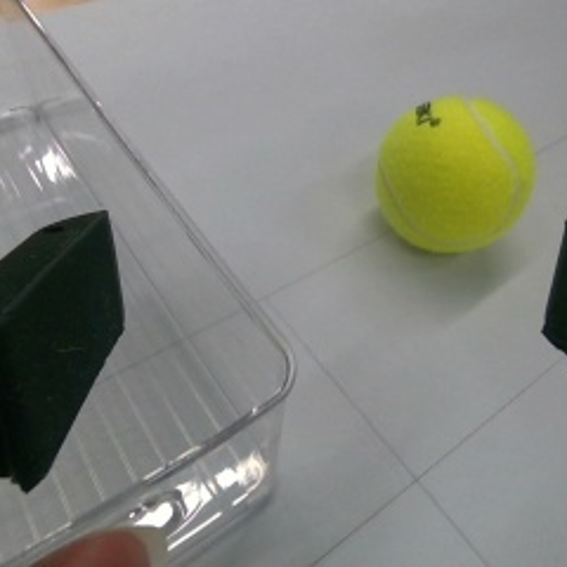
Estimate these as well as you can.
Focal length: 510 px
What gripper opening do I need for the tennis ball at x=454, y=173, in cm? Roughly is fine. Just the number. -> 6
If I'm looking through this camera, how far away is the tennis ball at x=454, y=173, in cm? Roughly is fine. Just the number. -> 19
